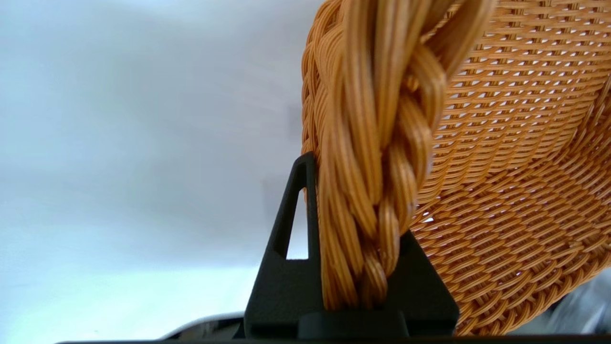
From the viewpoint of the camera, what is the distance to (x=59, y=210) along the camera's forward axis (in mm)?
167

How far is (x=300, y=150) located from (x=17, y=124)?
15.7 centimetres

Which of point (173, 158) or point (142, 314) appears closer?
point (173, 158)

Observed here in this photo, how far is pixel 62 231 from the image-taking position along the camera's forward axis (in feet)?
0.565

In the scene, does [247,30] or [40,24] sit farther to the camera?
[247,30]

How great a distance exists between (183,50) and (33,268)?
0.150 metres

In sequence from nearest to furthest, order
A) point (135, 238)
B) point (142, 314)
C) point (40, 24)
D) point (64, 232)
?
point (40, 24)
point (64, 232)
point (135, 238)
point (142, 314)

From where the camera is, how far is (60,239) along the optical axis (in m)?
0.174

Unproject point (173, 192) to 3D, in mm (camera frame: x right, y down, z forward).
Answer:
(-87, 10, 196)

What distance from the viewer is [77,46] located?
0.140m

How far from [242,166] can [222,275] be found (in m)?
0.097

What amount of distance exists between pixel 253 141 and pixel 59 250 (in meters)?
0.130

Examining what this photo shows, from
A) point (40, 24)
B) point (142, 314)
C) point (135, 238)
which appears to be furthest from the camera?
point (142, 314)

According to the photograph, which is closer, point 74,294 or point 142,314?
point 74,294

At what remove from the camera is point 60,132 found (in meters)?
0.152

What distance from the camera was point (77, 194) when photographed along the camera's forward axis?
0.168 metres

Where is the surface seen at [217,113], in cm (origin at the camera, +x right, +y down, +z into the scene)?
(-5.6, -3.8, 18.8)

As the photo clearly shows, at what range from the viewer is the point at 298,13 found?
185 mm

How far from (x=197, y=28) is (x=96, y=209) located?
0.386 ft

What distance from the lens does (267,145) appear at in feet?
0.711

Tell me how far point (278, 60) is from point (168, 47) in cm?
6.4

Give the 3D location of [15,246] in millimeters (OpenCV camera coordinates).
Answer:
(-158, 38, 164)

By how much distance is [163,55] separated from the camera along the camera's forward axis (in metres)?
0.160
